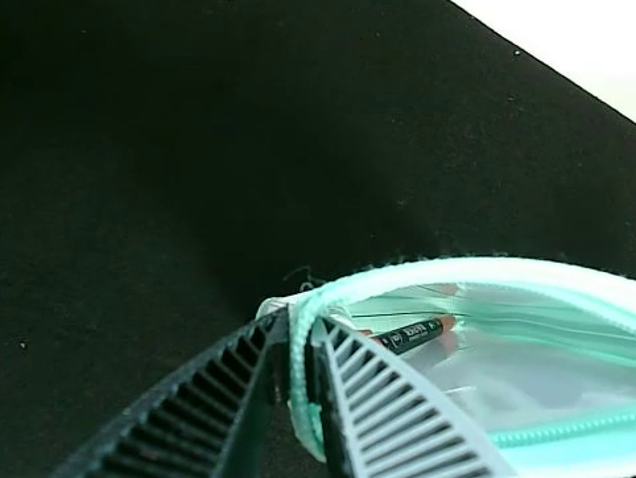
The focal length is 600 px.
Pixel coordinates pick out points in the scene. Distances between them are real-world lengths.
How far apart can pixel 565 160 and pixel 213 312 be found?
17.7 centimetres

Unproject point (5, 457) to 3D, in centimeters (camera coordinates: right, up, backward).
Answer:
(-12.1, -8.4, -23.8)

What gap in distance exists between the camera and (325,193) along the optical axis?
0.853 ft

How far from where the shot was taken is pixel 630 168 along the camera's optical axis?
28.7 cm

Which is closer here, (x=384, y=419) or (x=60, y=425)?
(x=384, y=419)

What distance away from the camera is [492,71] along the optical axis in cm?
27.4

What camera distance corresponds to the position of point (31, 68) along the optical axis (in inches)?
9.40

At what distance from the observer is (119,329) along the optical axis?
0.245 m

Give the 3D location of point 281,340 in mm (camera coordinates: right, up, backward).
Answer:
(-8, -22, -133)

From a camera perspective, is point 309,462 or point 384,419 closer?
point 384,419

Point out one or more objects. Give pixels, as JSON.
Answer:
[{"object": "pouch", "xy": [561, 379]}]

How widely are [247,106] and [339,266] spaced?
79 mm

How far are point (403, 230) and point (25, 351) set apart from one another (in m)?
0.161

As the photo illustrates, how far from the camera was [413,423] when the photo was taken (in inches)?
3.86

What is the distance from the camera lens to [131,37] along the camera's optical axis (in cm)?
24.5

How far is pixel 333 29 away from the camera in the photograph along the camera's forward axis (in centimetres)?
26.0

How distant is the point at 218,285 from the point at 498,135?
0.471ft
